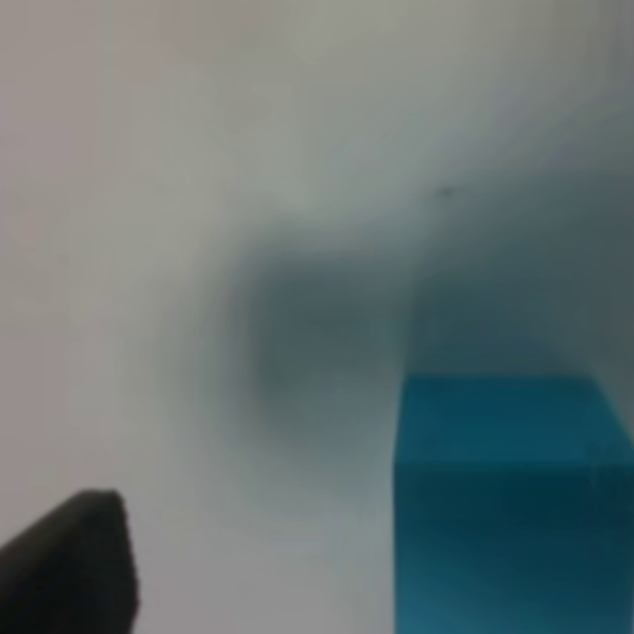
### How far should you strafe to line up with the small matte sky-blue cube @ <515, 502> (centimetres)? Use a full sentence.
The lateral shift required before the jaws line up with the small matte sky-blue cube @ <515, 502> is 1.4 centimetres right.

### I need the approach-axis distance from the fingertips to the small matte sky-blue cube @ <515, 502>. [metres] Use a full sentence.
The approach depth from the fingertips to the small matte sky-blue cube @ <515, 502> is about 0.007 metres.

